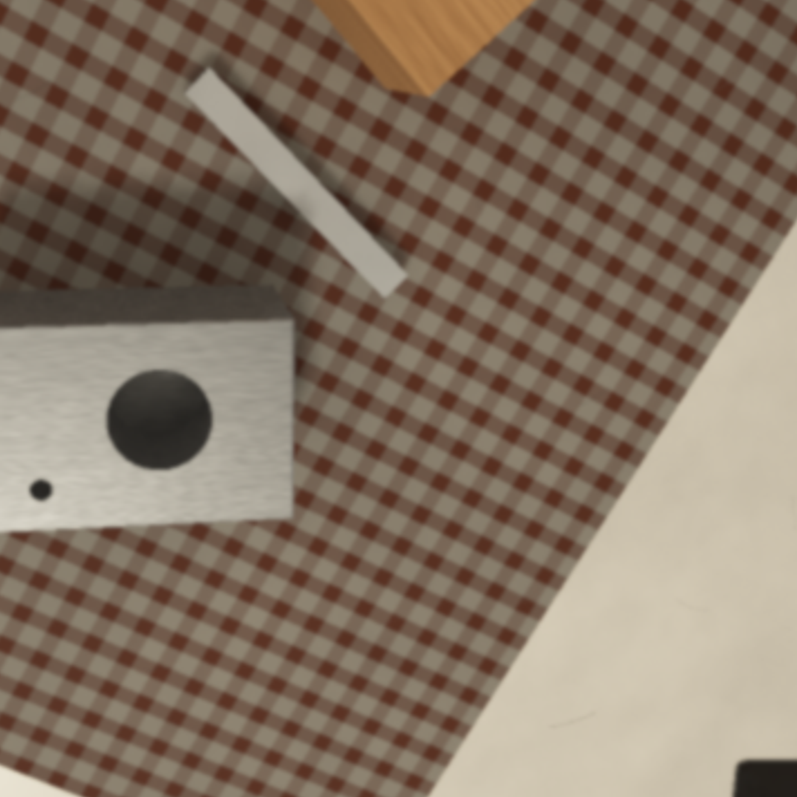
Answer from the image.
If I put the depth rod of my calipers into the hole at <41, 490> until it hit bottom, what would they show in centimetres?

0.9 centimeters

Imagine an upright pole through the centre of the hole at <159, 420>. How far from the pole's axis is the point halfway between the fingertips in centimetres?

2.9 centimeters

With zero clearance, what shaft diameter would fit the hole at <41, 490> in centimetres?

0.7 centimeters

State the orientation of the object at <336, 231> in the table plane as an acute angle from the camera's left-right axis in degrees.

47°

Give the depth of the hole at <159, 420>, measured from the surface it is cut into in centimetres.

3.4 centimeters

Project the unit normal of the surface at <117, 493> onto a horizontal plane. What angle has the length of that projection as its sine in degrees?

0°

